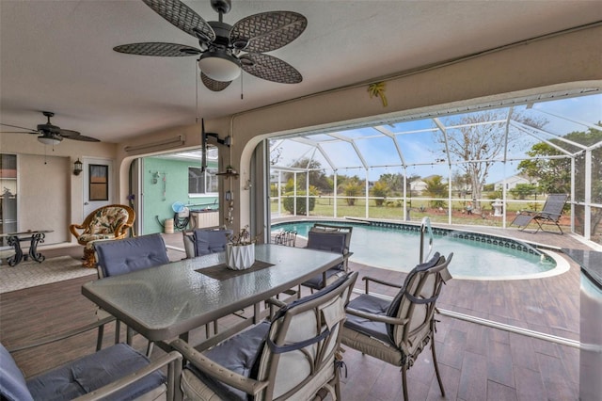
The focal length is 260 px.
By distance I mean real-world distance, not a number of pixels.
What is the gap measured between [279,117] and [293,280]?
2624 mm

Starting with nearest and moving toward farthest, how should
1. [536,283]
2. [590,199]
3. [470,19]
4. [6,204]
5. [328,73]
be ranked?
[470,19] → [328,73] → [536,283] → [590,199] → [6,204]

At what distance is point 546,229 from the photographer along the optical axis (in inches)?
235

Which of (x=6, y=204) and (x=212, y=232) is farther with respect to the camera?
(x=6, y=204)

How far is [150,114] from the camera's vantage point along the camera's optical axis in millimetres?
4398

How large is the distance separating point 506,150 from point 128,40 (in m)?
7.78

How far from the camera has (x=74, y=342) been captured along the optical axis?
2.35 metres

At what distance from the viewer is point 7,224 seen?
5.77 m

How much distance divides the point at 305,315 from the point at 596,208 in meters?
6.11

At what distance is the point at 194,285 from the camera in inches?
65.2

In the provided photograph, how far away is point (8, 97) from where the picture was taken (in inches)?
138

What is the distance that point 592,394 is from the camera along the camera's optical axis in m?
1.33

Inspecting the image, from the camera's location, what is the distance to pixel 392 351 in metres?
1.51

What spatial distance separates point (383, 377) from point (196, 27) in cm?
251

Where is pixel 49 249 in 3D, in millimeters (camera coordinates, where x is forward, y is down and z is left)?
(6016, 1124, 5726)

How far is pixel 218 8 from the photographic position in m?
1.64

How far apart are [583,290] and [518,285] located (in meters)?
2.50

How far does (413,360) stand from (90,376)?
1.67 m

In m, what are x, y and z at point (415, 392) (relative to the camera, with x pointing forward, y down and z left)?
(1.75, 1.28, -0.76)

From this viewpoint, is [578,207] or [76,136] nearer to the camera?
[76,136]

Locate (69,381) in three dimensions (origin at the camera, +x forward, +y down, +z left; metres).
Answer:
(1.20, 0.82, 1.06)

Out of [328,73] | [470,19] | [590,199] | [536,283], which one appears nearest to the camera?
[470,19]

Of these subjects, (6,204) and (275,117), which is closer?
(275,117)
